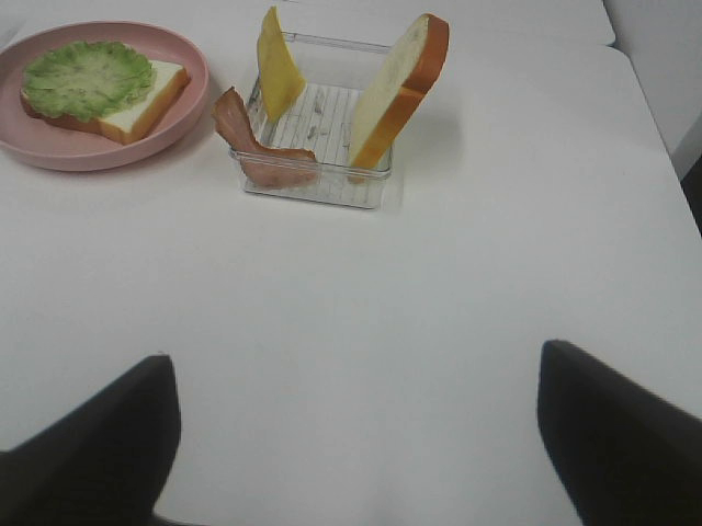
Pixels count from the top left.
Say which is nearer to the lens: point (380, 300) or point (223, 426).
Point (223, 426)
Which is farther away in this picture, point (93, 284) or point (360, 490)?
Point (93, 284)
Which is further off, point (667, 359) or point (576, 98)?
Point (576, 98)
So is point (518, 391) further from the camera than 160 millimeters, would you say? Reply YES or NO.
YES
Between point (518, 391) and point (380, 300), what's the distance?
115 millimeters
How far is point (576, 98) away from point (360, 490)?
469 millimeters
